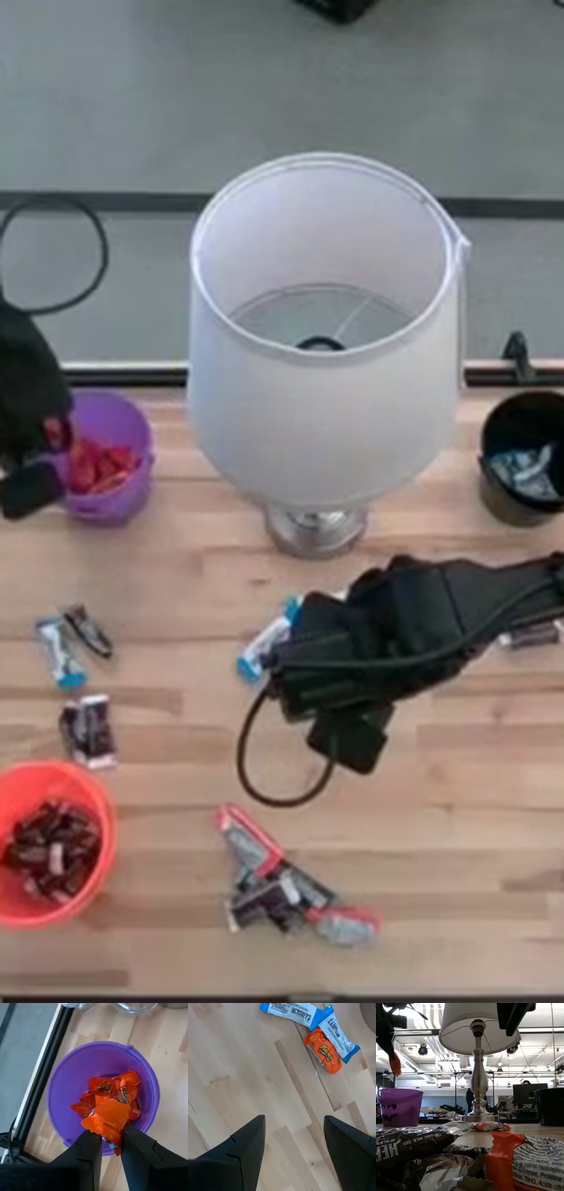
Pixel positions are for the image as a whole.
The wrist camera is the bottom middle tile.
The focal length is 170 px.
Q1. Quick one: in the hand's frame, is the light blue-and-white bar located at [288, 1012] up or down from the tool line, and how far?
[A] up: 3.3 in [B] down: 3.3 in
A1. [A] up: 3.3 in

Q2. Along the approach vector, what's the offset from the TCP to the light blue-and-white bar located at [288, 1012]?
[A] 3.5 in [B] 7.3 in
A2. [B] 7.3 in

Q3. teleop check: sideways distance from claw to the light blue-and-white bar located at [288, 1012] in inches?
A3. left: 0.1 in

